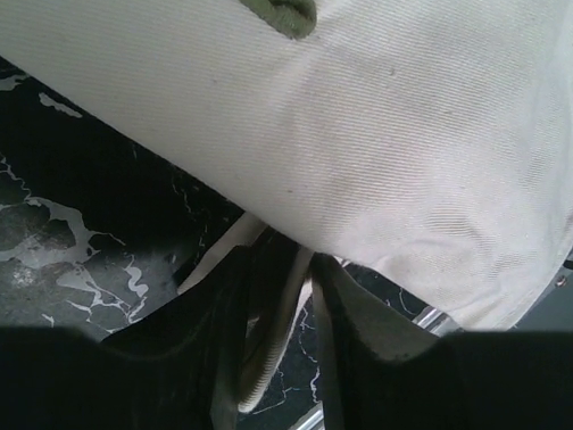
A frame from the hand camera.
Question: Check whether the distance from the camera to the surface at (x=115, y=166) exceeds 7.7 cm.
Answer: yep

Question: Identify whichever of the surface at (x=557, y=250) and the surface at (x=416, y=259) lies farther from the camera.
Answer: the surface at (x=557, y=250)

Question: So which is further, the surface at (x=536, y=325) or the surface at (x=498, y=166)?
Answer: the surface at (x=536, y=325)

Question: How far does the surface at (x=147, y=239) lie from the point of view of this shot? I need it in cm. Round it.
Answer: about 14 cm

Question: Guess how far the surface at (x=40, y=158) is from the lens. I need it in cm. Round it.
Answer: about 11 cm

